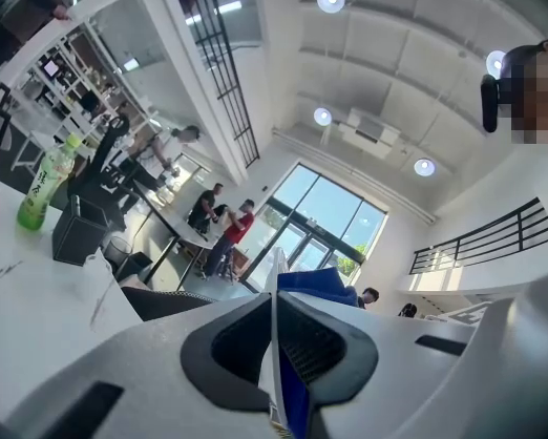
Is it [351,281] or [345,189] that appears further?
[345,189]

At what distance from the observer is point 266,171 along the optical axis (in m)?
5.29

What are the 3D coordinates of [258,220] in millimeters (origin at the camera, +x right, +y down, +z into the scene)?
(-479, 18, 4999)

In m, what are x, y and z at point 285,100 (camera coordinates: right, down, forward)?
(0.399, -4.090, 4.661)

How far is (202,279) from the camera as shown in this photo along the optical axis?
9.348 ft

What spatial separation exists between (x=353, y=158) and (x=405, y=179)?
2005 millimetres

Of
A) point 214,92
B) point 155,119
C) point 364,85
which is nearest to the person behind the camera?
point 214,92

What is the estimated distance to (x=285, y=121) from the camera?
17.724 feet

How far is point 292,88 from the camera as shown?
441.1 cm

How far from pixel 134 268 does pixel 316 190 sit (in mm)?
5158

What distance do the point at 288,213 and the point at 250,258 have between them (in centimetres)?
181.6

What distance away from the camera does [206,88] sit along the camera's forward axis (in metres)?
2.36

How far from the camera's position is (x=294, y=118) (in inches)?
217.52

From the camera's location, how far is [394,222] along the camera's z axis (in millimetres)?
4450

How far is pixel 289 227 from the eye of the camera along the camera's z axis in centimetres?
488.9

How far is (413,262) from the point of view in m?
3.84

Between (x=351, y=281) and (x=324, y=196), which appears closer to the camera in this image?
(x=351, y=281)

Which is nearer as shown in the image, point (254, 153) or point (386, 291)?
point (386, 291)

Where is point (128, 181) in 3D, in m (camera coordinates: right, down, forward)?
(-1.795, -0.463, 1.513)

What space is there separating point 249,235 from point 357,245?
10.918 feet

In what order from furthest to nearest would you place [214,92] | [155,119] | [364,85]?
[155,119] → [364,85] → [214,92]

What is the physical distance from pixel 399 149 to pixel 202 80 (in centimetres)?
558.2

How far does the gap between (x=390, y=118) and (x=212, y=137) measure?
500.1 centimetres
